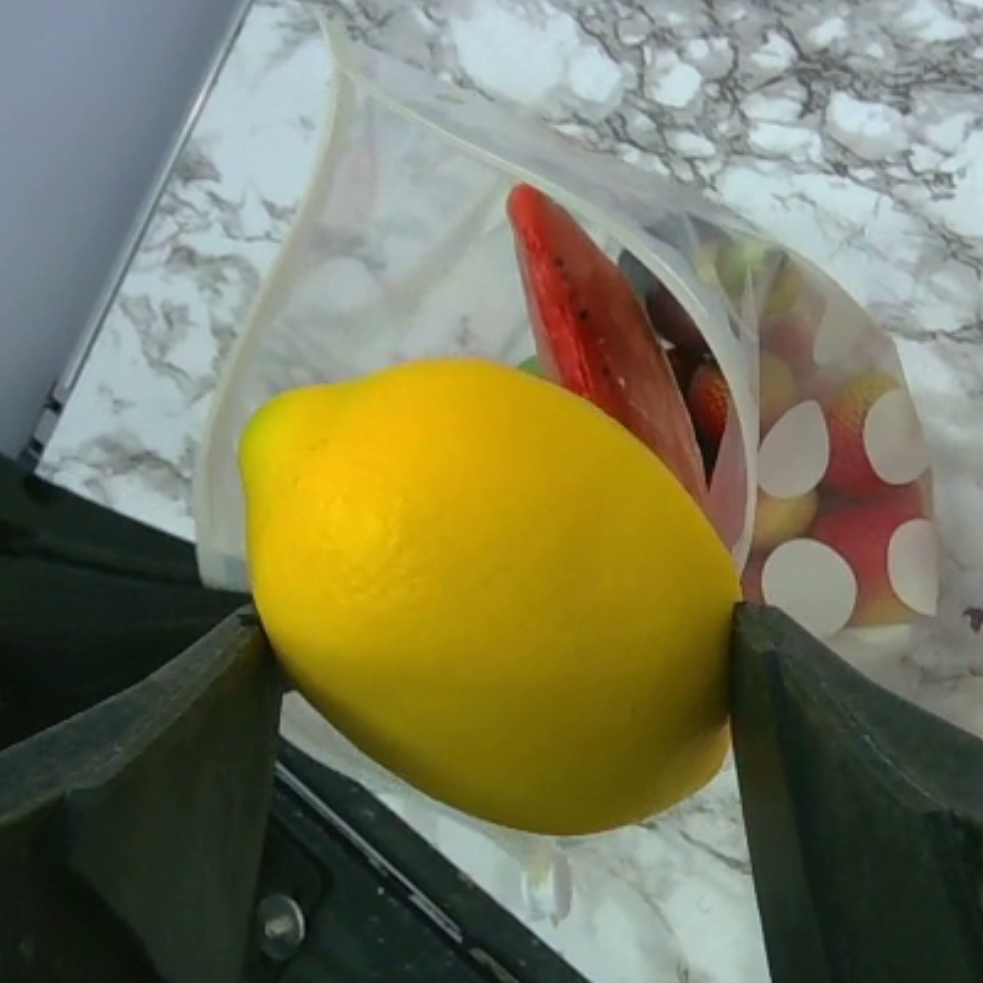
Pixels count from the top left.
The true width of the lemon is 0.066 m.
